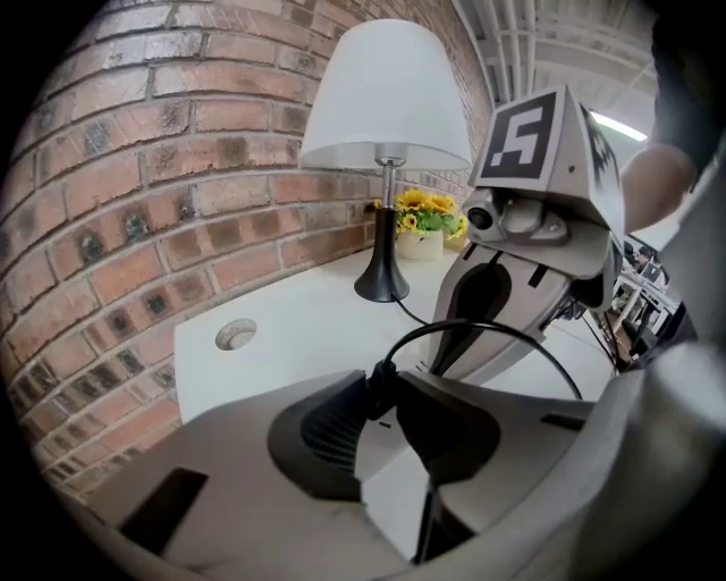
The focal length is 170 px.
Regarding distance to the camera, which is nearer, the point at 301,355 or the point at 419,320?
the point at 301,355

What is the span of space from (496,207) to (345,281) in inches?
10.19

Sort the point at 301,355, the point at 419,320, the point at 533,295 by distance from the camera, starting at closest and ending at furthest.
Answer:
the point at 533,295
the point at 301,355
the point at 419,320

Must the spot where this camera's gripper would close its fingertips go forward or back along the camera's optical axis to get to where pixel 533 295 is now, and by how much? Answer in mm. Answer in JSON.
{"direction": "back", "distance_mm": 41}

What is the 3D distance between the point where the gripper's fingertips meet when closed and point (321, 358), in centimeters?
8.8

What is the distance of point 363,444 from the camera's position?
0.327 feet

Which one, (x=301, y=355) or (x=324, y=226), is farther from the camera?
(x=324, y=226)

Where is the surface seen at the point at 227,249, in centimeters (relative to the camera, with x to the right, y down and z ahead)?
(-22.3, -5.5, 21.1)

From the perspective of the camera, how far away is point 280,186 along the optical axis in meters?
0.241

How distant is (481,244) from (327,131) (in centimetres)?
15.5

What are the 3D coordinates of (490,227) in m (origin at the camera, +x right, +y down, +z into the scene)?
(0.073, -0.036, 0.093)

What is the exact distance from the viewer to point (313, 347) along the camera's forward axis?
17.7cm

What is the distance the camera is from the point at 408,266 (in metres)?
0.377

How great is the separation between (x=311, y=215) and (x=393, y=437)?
1.158ft

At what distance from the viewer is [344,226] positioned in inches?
15.19

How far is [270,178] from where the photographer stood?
22.3cm

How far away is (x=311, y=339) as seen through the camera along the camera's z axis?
0.186 m

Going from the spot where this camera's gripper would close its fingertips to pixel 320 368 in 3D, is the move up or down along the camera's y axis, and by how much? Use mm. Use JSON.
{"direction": "down", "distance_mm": 29}

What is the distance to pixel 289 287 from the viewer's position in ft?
0.922

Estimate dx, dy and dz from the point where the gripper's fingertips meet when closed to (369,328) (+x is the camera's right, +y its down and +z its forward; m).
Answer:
(-0.014, 0.001, 0.098)

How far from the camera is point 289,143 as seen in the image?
21.8 centimetres

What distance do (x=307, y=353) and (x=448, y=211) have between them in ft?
1.167

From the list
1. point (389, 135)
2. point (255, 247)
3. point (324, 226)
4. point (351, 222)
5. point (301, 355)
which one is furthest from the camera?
point (351, 222)

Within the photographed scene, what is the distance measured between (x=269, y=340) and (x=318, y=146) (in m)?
0.207

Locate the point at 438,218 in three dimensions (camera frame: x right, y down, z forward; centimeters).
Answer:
(13.0, -13.5, 32.3)

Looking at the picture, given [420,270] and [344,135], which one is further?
[420,270]

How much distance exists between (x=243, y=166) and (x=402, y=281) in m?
0.303
